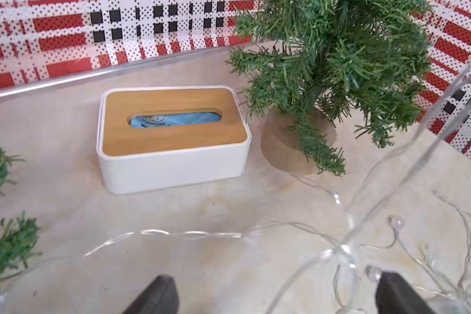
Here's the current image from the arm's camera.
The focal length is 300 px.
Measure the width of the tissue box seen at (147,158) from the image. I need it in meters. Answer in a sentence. The real-world width of the tissue box seen at (147,158) is close to 0.180 meters.
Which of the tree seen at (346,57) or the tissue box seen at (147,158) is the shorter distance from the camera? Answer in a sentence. Comparing the tree seen at (346,57) and the tissue box seen at (147,158), the smaller distance from the camera belongs to the tree.
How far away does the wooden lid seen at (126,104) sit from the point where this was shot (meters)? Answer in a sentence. The wooden lid seen at (126,104) is at a depth of 0.393 meters.
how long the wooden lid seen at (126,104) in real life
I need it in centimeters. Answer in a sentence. In the real world, the longest dimension of the wooden lid seen at (126,104) is about 16.9 centimeters.
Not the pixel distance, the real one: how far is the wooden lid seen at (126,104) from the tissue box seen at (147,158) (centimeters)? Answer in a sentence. A straight line from the wooden lid seen at (126,104) to the tissue box seen at (147,158) would be 9.1 centimeters long.
